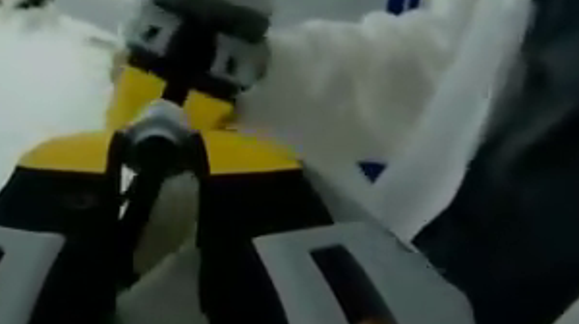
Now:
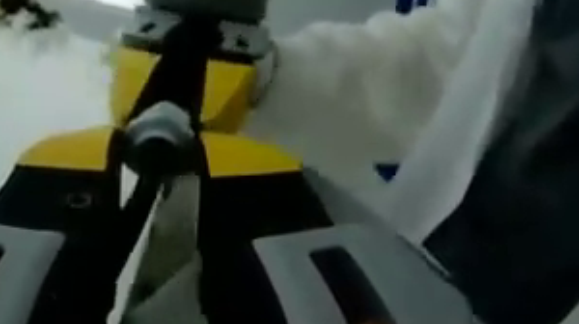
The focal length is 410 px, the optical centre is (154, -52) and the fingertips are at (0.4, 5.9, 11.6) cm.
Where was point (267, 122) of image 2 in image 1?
[259, 114]
